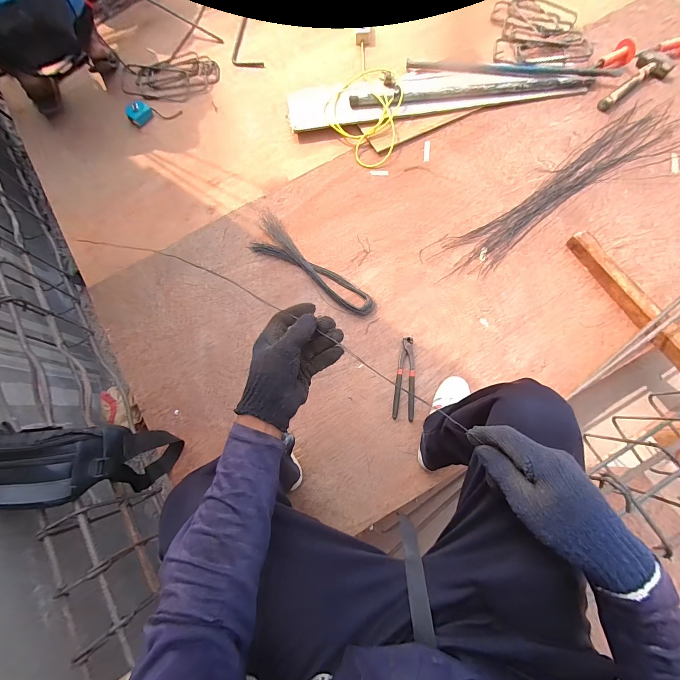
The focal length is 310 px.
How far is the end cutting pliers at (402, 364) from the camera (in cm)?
82.4
